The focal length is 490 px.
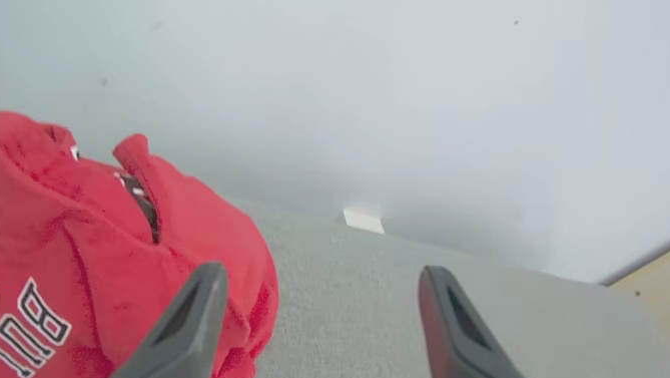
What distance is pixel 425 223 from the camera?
72.7 cm

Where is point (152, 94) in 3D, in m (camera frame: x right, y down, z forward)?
(-0.196, -0.100, 0.535)

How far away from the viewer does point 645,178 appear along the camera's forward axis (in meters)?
0.673

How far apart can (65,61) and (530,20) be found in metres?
0.472

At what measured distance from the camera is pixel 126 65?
0.511 metres

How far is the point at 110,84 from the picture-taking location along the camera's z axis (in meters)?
0.521

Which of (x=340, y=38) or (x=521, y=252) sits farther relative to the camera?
(x=521, y=252)

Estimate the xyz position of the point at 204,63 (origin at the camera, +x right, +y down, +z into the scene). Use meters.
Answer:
(-0.135, -0.128, 0.521)

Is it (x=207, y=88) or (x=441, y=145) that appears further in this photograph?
(x=441, y=145)

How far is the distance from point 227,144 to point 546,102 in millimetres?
378

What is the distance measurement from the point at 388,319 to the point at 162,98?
33.8 cm

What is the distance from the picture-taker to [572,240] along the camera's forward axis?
29.71 inches

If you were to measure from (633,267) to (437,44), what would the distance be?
1.939ft

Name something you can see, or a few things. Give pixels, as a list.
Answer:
- jersey [58, 287]

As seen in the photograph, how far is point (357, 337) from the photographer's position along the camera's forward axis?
375mm

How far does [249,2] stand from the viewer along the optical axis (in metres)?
0.487

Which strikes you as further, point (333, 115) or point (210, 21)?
point (333, 115)

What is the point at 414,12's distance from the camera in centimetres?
50.9
